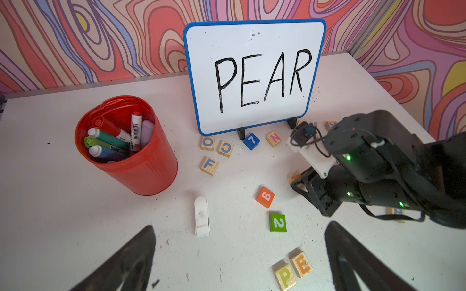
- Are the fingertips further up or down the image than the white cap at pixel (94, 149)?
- Down.
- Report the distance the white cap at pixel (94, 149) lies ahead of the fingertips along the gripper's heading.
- Approx. 5.2 inches.
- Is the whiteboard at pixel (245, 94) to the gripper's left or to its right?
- Right.
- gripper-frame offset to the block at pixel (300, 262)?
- 4.8 inches right, then 9.1 inches down, then 4.4 inches forward.
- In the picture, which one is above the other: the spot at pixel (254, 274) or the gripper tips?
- The gripper tips.
